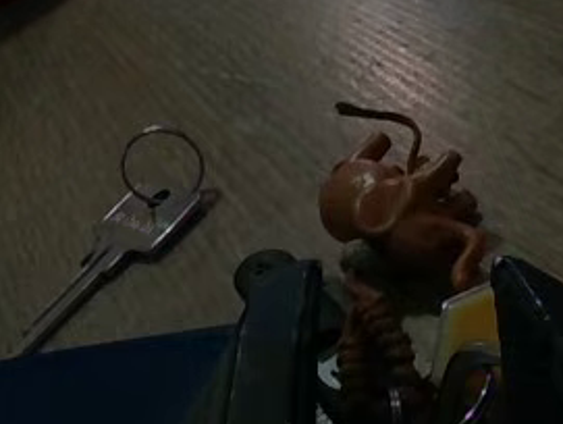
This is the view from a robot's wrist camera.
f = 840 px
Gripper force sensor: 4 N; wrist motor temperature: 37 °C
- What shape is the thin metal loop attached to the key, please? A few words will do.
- A round ring
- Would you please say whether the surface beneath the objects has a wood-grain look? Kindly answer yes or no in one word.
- Yes
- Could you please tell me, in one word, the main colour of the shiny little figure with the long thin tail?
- Brown
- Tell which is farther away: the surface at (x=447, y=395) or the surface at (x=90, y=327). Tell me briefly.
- The surface at (x=90, y=327) is more distant.
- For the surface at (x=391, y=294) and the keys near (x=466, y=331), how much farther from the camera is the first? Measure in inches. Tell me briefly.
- The surface at (x=391, y=294) is 1.0 inches farther back.
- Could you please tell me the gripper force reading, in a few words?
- 4 N
